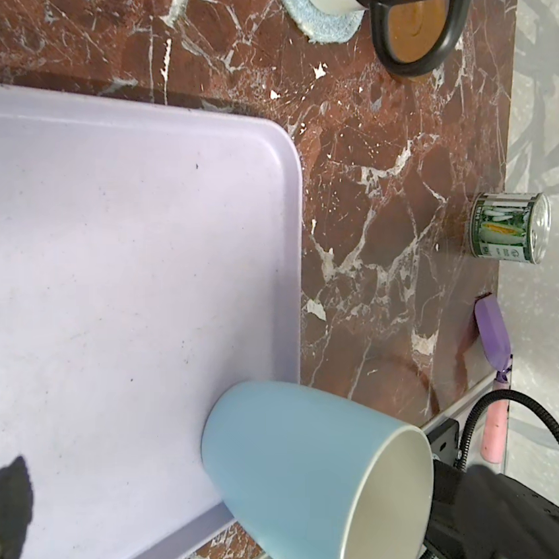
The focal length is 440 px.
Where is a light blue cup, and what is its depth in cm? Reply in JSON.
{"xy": [304, 480], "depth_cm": 19.3}
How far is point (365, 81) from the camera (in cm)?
34.7
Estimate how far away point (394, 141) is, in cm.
38.4
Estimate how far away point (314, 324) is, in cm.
32.7
